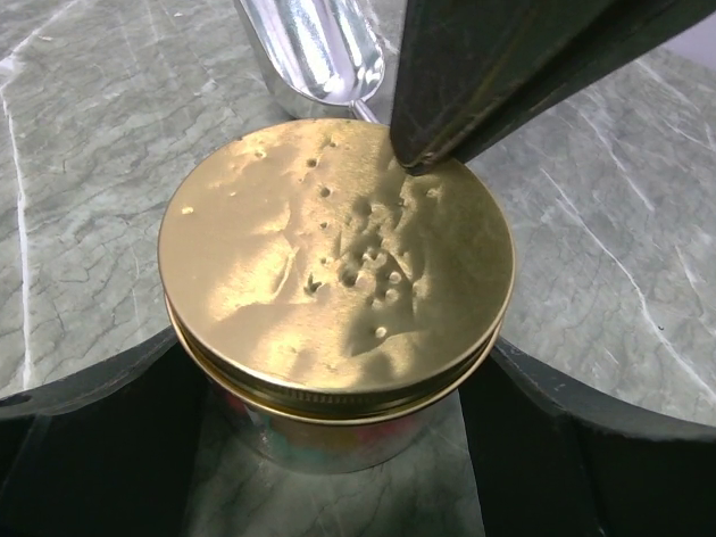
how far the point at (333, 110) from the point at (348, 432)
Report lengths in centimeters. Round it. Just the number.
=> 15
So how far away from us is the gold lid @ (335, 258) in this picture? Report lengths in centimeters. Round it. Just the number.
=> 10
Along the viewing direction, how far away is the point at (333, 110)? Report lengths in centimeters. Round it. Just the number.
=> 20
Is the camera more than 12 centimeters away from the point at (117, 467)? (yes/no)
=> No.
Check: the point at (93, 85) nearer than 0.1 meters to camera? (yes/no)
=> No.
